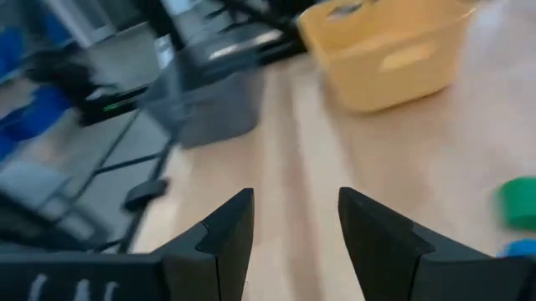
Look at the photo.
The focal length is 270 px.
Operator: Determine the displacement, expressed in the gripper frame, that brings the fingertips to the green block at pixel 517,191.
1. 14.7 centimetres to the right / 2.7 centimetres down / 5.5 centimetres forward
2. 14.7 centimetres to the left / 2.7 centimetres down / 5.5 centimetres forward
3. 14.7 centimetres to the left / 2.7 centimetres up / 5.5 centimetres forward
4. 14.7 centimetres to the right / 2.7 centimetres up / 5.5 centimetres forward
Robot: 1. 14.7 centimetres to the right / 2.7 centimetres down / 5.5 centimetres forward
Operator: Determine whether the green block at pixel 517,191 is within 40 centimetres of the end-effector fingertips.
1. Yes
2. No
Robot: 1. Yes
